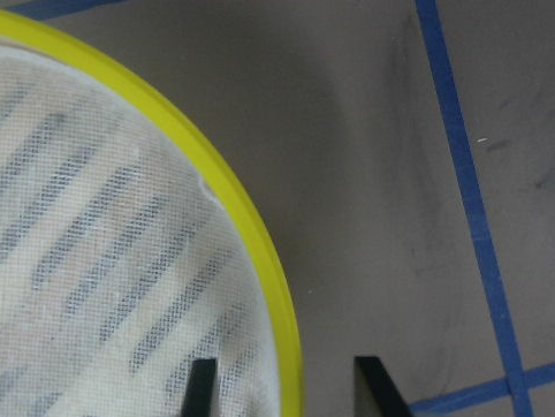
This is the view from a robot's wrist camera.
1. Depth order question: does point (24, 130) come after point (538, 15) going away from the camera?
No
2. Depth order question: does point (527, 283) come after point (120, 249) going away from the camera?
Yes
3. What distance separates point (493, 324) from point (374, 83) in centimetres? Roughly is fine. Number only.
13
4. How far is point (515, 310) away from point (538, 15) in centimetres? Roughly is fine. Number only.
15
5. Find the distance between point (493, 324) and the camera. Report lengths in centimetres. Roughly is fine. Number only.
28
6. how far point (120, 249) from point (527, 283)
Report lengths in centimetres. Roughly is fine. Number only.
21
